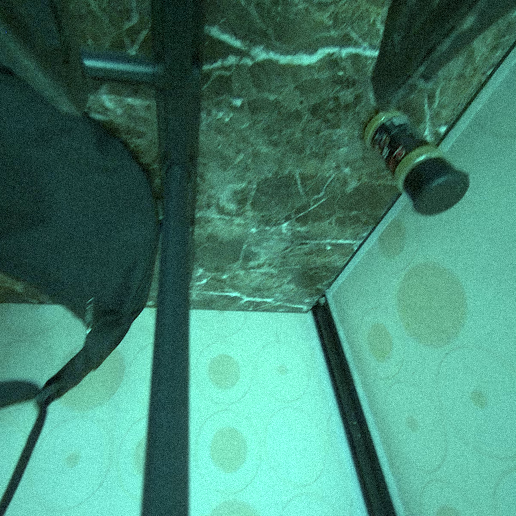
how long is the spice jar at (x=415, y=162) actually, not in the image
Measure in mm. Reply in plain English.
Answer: 109 millimeters or so.
